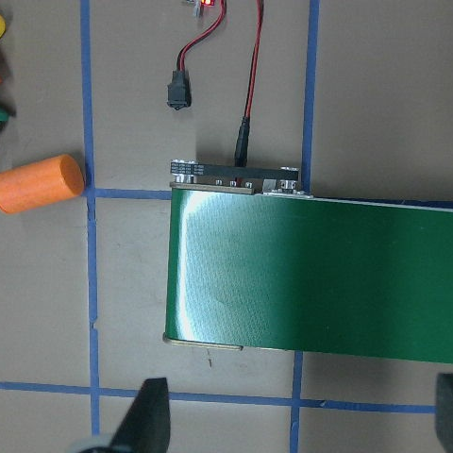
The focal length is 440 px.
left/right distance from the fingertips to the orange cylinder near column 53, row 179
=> Compared with the fingertips, the orange cylinder near column 53, row 179 sits off to the side by 231 mm left.
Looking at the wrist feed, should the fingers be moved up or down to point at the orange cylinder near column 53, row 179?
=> For the fingers to point right at the orange cylinder near column 53, row 179, the wrist-cam view says move up.
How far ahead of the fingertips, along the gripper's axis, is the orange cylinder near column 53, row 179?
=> Moving straight along its axis, the tool tip reaches the level of the orange cylinder near column 53, row 179 after 294 mm.
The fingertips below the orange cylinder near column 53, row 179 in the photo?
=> Yes.
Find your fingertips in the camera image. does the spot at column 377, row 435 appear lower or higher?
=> The spot at column 377, row 435 is lower in the camera image.
